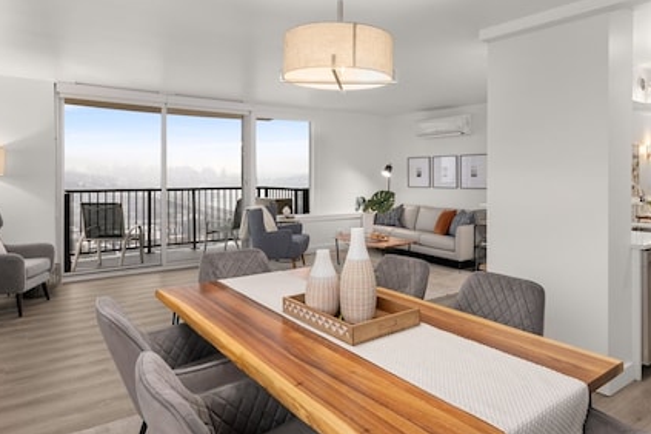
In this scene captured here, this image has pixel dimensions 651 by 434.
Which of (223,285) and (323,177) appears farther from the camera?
(323,177)

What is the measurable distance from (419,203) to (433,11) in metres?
5.33

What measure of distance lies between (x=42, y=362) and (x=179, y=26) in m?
2.59

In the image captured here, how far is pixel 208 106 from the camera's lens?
6.54 m

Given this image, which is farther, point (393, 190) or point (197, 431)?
point (393, 190)

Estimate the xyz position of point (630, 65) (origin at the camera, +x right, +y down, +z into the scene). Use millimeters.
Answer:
(1993, -989, 2785)

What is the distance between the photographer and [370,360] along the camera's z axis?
4.99ft

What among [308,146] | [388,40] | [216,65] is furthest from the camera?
[308,146]

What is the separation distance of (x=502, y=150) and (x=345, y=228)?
4.83 meters

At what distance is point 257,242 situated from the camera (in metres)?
5.98

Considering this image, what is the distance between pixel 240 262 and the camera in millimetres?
3029

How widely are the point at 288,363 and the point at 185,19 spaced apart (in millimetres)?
2690

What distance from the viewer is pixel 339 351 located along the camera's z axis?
1.61m

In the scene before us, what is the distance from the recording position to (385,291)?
226 cm

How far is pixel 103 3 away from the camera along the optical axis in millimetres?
2977

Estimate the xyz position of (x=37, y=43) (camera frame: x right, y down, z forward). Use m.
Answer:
(-2.42, -1.47, 3.96)

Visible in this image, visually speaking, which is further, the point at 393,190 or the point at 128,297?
the point at 393,190

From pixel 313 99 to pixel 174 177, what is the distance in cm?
256

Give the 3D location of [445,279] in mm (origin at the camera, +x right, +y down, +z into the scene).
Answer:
(1520, 767, 5779)

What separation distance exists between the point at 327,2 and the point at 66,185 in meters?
5.43

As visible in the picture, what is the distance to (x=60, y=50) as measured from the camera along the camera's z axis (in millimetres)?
4129

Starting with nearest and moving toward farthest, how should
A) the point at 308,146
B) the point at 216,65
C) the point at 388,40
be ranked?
the point at 388,40 < the point at 216,65 < the point at 308,146

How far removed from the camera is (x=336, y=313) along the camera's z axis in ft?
6.27
